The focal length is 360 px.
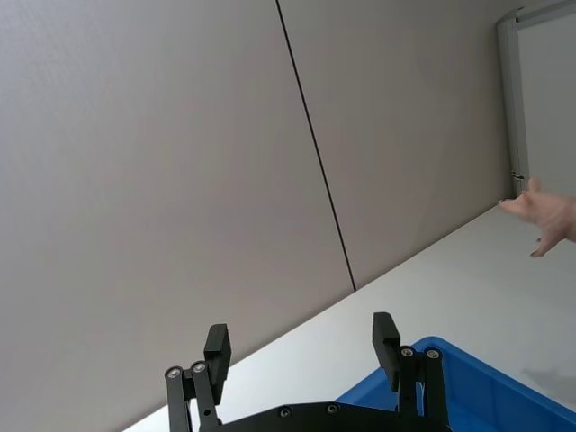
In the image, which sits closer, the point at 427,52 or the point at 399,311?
the point at 399,311

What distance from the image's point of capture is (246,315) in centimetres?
51.9

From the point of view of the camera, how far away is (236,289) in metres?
0.506

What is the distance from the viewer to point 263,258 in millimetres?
519

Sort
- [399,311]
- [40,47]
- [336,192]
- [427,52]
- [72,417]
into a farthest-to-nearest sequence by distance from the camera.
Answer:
[427,52] > [336,192] > [399,311] > [72,417] > [40,47]

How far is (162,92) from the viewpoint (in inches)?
16.80

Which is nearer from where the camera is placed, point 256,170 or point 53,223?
point 53,223

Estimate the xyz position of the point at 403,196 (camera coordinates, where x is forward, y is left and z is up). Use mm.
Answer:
(630, -203, 25)

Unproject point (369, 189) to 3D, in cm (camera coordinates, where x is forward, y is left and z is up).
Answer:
(59.2, -13.3, 3.6)

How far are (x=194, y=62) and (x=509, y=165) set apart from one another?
66.8 centimetres

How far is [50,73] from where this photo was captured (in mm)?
374

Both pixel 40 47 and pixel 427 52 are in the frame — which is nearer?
pixel 40 47

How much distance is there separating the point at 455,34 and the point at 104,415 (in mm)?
799

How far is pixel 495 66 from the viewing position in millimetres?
680

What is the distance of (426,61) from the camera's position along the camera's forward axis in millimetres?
603

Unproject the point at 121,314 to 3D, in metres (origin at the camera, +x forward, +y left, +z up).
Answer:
(0.438, 0.208, -0.129)

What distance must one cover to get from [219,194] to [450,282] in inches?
14.88

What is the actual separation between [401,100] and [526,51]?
24.4 cm

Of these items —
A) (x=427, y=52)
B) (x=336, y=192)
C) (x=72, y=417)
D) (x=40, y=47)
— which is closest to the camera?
(x=40, y=47)

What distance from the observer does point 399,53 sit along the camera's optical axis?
0.575 metres

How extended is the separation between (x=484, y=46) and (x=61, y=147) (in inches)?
28.22

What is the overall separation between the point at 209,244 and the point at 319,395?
0.766 ft

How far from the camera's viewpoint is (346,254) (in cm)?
59.0
